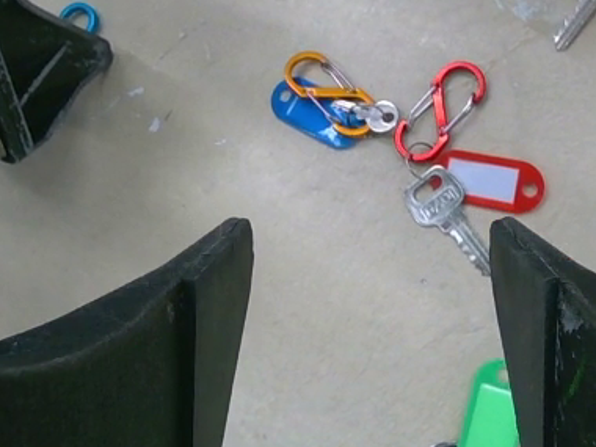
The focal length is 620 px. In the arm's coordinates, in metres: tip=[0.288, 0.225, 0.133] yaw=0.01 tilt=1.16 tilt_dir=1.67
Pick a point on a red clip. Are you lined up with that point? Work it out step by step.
Red clip: pixel (443, 109)
Going straight down, the gripper lands at: (432, 271)
Gap right in the image ≈ 0.008 m
Gap up in the image ≈ 0.070 m
Image right, in the arm's axes = (cos(yaw), sin(yaw)) = (cos(0.01), sin(0.01)) = (1.000, 0.010)
Image up, in the arm's axes = (-sin(yaw), cos(yaw)) = (-0.010, 1.000)
Move = gap right × image right + gap up × image up = 0.008 × (1.000, 0.010) + 0.070 × (-0.010, 1.000) = (0.007, 0.070) m
New position = tip + move = (0.288, 0.225) + (0.007, 0.070) = (0.295, 0.295) m
Length of the move = √(0.007² + 0.070²) = 0.070 m
Lined up (within 0.02 m)? 0.070 ≥ 0.02, so no
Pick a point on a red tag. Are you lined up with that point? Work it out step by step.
Red tag: pixel (493, 181)
Going straight down, the gripper lands at: (432, 271)
Gap right in the image ≈ 0.027 m
Gap up in the image ≈ 0.037 m
Image right, in the arm's axes = (cos(yaw), sin(yaw)) = (cos(0.01), sin(0.01)) = (1.000, 0.010)
Image up, in the arm's axes = (-sin(yaw), cos(yaw)) = (-0.010, 1.000)
Move = gap right × image right + gap up × image up = 0.027 × (1.000, 0.010) + 0.037 × (-0.010, 1.000) = (0.027, 0.037) m
New position = tip + move = (0.288, 0.225) + (0.027, 0.037) = (0.315, 0.262) m
Length of the move = √(0.027² + 0.037²) = 0.046 m
Lined up (within 0.02 m)? 0.046 ≥ 0.02, so no
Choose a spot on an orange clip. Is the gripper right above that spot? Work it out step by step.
Orange clip: pixel (330, 91)
Going straight down, the gripper lands at: (432, 271)
Gap right in the image ≈ -0.043 m
Gap up in the image ≈ 0.080 m
Image right, in the arm's axes = (cos(yaw), sin(yaw)) = (cos(0.01), sin(0.01)) = (1.000, 0.010)
Image up, in the arm's axes = (-sin(yaw), cos(yaw)) = (-0.010, 1.000)
Move = gap right × image right + gap up × image up = -0.043 × (1.000, 0.010) + 0.080 × (-0.010, 1.000) = (-0.044, 0.080) m
New position = tip + move = (0.288, 0.225) + (-0.044, 0.080) = (0.244, 0.305) m
Length of the move = √((-0.044)² + 0.080²) = 0.091 m
Lined up (within 0.02 m)? 0.091 ≥ 0.02, so no
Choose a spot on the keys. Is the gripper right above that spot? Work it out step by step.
Keys: pixel (446, 212)
Going straight down, the gripper lands at: (432, 271)
Gap right in the image ≈ 0.006 m
Gap up in the image ≈ 0.025 m
Image right, in the arm's axes = (cos(yaw), sin(yaw)) = (cos(0.01), sin(0.01)) = (1.000, 0.010)
Image up, in the arm's axes = (-sin(yaw), cos(yaw)) = (-0.010, 1.000)
Move = gap right × image right + gap up × image up = 0.006 × (1.000, 0.010) + 0.025 × (-0.010, 1.000) = (0.006, 0.025) m
New position = tip + move = (0.288, 0.225) + (0.006, 0.025) = (0.294, 0.250) m
Length of the move = √(0.006² + 0.025²) = 0.026 m
Lined up (within 0.02 m)? 0.026 ≥ 0.02, so no
